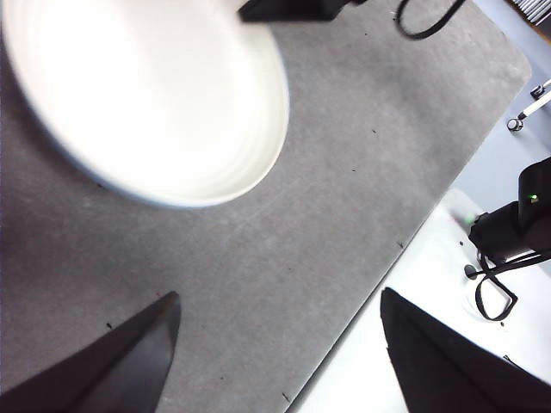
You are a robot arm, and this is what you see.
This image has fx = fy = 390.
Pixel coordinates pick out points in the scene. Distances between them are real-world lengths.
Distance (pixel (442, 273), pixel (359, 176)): 151 millimetres
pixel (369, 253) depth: 439 millimetres
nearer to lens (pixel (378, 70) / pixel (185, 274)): pixel (185, 274)
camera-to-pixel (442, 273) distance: 468 millimetres
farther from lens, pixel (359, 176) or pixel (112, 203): pixel (359, 176)
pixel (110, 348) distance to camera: 86 millimetres
